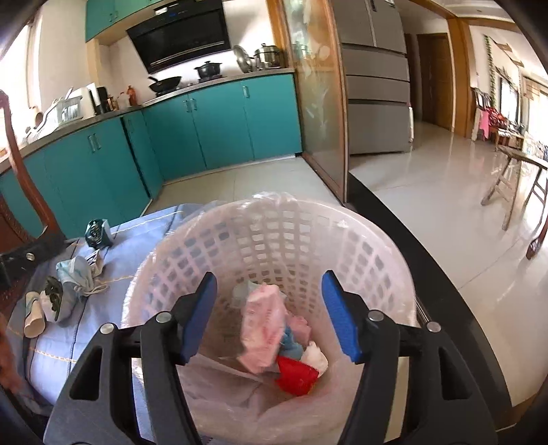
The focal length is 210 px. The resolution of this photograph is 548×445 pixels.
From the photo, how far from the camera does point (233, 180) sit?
161.1 centimetres

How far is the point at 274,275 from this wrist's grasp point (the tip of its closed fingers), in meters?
0.190

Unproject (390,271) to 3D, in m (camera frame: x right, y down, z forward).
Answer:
(0.117, 0.048, 0.179)

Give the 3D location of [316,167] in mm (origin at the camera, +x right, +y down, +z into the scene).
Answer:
(337, -403, 1501)

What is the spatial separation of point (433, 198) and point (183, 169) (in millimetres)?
1998

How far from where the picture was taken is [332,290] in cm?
10.1

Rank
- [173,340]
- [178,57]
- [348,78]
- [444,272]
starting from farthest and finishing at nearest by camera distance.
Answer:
[178,57], [348,78], [444,272], [173,340]

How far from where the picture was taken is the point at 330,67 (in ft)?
2.657

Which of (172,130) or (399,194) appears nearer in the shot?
(399,194)

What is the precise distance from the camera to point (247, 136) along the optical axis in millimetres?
1659

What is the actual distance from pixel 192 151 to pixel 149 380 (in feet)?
6.081

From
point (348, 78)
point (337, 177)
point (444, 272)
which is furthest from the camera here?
point (348, 78)

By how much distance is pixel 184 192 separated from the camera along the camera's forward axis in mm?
1580

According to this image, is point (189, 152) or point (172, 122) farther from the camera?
point (189, 152)

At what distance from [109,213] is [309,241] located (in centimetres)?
117.2

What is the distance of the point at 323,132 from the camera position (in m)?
1.207

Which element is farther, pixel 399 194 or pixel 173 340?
pixel 399 194

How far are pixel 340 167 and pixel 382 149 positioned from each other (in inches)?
38.16

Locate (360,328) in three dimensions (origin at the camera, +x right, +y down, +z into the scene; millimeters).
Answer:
(34, 41, 69)

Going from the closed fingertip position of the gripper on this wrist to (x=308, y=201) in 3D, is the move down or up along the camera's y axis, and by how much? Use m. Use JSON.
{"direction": "up", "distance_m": 0.064}

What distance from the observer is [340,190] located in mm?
1128

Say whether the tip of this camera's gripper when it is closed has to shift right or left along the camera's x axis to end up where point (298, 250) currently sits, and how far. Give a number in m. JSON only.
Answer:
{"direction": "right", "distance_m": 0.038}

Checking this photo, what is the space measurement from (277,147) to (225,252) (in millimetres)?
1619

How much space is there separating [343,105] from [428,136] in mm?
2612

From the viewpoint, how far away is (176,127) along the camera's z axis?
150.6 cm

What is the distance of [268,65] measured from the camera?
5.057 feet

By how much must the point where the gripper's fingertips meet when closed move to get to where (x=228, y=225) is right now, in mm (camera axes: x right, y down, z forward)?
(-59, -33, 154)
